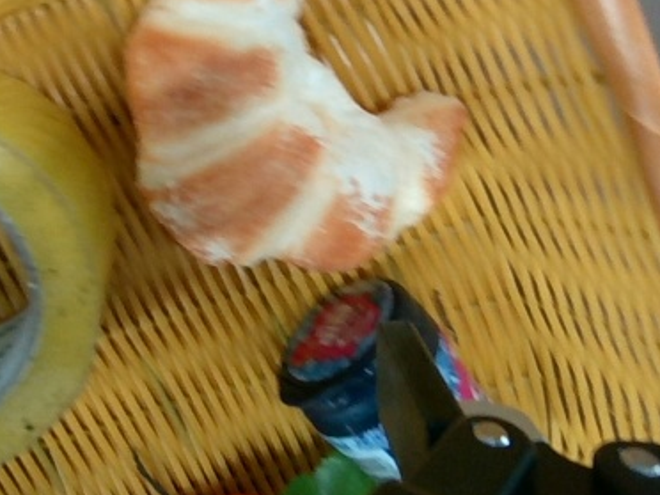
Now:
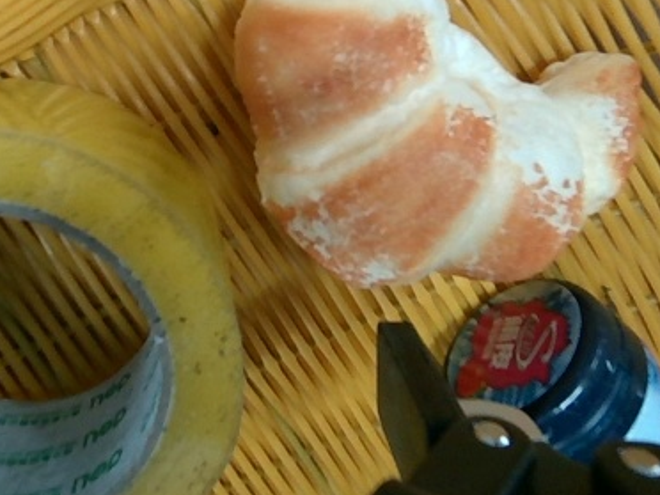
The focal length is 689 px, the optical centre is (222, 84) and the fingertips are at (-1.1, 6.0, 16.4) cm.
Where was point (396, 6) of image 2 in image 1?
[251, 39]
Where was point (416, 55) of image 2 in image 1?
[262, 81]
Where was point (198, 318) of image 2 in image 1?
[66, 271]
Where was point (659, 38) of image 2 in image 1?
[484, 87]
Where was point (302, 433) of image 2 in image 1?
[168, 386]
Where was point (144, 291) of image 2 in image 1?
[23, 244]
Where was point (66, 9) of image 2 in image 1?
out of view
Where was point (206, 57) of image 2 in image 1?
[114, 59]
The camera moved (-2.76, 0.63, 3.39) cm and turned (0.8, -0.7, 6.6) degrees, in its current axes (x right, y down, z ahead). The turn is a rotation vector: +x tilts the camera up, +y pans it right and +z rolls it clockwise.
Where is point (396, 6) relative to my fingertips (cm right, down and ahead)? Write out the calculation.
Same point in image 1: (251, 39)
Lens distortion: small
Without the rotation = (251, 39) rotated by (-0.8, 0.7, -6.6) degrees = (255, 45)
Disparity in x = 255 − 396 = -141 px
Pixels from centre = 255 − 222 = 33 px
Depth = (focal length × move right − pixels from centre × move ahead) ÷ disparity = (689 × (-2.76) − 33 × 3.39) ÷ (-141) = (-1901.64 − 111.87) ÷ (-141) = -2013.51 ÷ (-141) = 14.3 cm
Right of the camera = (x − centre x) × depth ÷ focal length = (396 − 222) × 14.3 ÷ 689 = 3.6 cm
Down from the camera = (y − centre y) × depth ÷ focal length = (6 − 84) × 14.3 ÷ 689 = -1.6 cm
Offset = (right, down, depth) − fingertips = (3.6, -1.6, 14.3) − (-1.1, 6.0, 16.4) = (4.7, -7.6, -2.1) cm
Between the fingers? no
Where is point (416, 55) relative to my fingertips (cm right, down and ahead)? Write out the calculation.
Same point in image 1: (262, 81)
Lens distortion: small
Without the rotation = (262, 81) rotated by (-0.8, 0.7, -6.6) degrees = (270, 86)
Disparity in x = 270 − 416 = -146 px
Pixels from centre = 270 − 222 = 48 px
Depth = (focal length × move right − pixels from centre × move ahead) ÷ disparity = (689 × (-2.76) − 48 × 3.39) ÷ (-146) = (-1901.64 − 162.72) ÷ (-146) = -2064.36 ÷ (-146) = 14.1 cm
Right of the camera = (x − centre x) × depth ÷ focal length = (416 − 222) × 14.1 ÷ 689 = 4.0 cm
Down from the camera = (y − centre y) × depth ÷ focal length = (55 − 84) × 14.1 ÷ 689 = -0.6 cm
Offset = (right, down, depth) − fingertips = (4.0, -0.6, 14.1) − (-1.1, 6.0, 16.4) = (5.1, -6.6, -2.3) cm
Between the fingers? no
